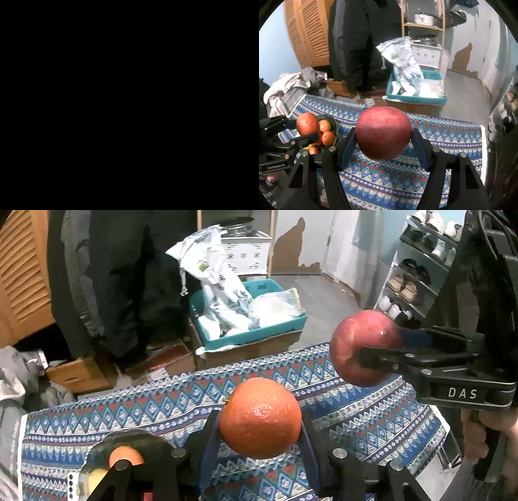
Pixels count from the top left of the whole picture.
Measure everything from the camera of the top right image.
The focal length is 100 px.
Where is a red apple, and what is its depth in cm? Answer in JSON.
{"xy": [383, 133], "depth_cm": 9.4}
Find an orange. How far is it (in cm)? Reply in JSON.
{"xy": [307, 124], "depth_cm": 12.0}
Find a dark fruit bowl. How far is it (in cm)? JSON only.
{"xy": [332, 121], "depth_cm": 39.6}
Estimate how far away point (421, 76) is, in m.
0.607
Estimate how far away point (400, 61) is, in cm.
51.9
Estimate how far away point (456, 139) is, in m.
0.310
